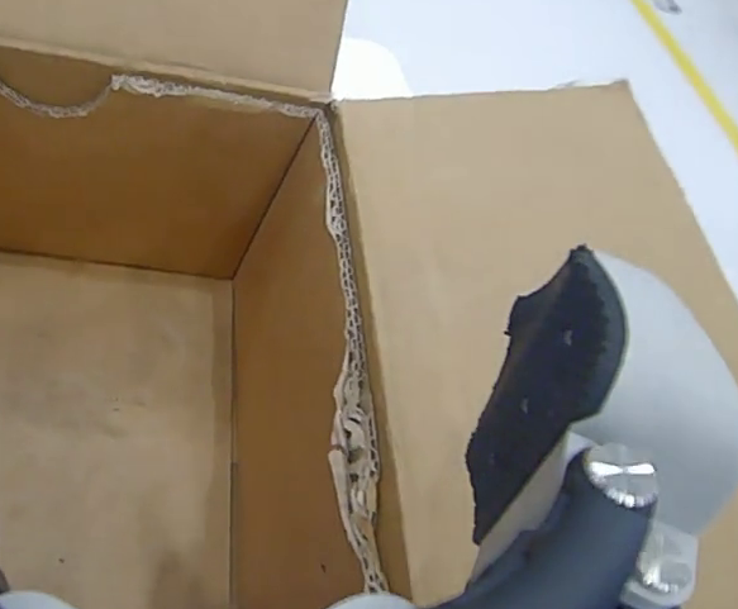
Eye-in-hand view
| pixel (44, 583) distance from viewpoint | 0.262 m |
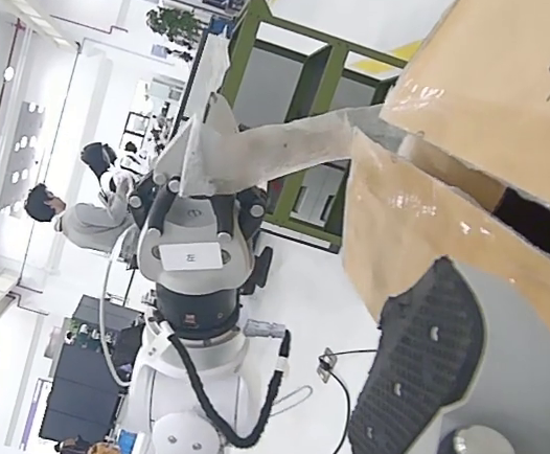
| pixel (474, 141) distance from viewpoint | 0.290 m |
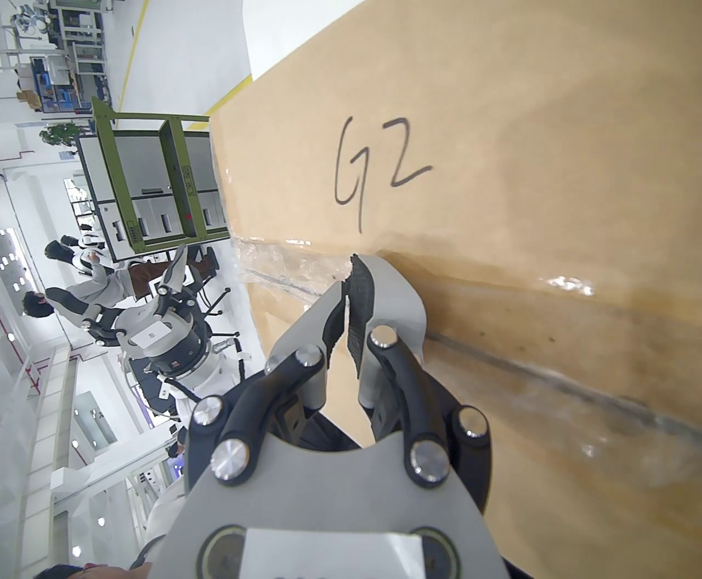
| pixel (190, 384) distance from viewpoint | 0.324 m |
